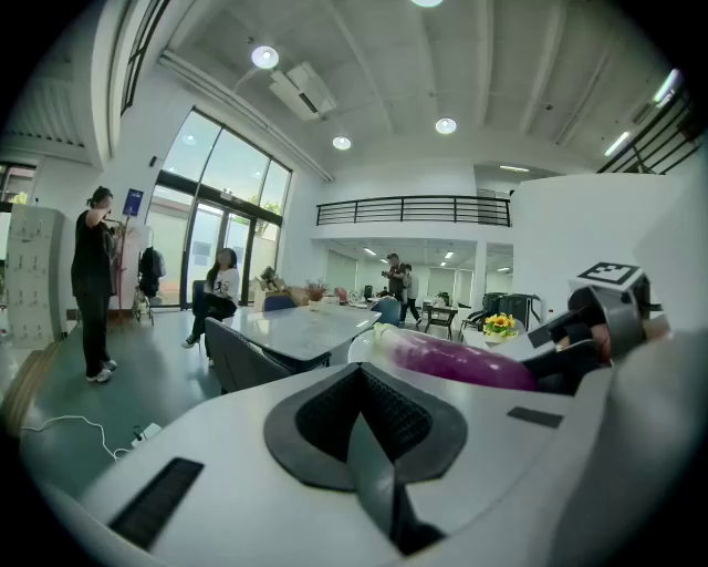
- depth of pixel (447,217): 4.16 m.
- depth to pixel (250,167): 3.54 m.
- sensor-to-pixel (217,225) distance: 3.13 m.
